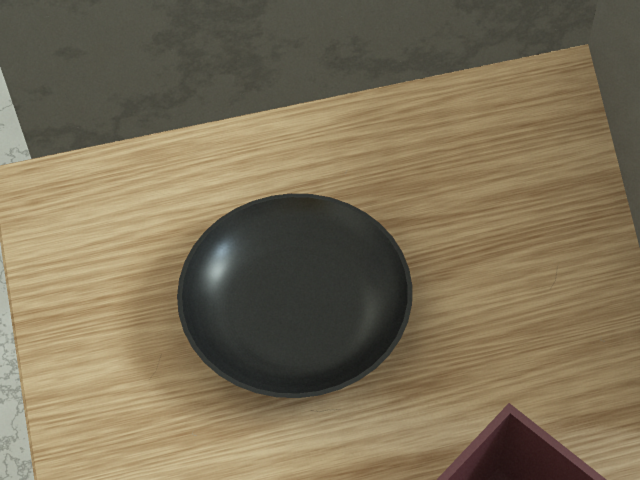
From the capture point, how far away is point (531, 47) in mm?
1461

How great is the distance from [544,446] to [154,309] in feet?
0.877

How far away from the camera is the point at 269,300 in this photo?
0.871 m

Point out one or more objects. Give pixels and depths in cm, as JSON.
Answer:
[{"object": "bowl", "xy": [294, 295], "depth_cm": 87.2}]

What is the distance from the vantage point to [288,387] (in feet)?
2.709

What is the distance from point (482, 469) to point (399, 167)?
0.767 ft

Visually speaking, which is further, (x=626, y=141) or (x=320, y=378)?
(x=626, y=141)

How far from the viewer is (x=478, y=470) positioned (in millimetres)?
771

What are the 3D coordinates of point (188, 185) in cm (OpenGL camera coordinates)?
(-8.7, 3.6, -92.3)

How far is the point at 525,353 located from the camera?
33.55 inches

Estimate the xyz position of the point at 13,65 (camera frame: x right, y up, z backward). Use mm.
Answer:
(-284, 162, -1293)

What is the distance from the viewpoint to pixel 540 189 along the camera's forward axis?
0.915 meters

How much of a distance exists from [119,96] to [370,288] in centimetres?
57.3

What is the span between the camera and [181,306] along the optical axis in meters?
0.845

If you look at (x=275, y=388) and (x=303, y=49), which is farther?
(x=303, y=49)

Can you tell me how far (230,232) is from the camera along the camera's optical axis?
88.1 cm

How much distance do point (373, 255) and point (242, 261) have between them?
83mm

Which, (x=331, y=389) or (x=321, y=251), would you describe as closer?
(x=331, y=389)
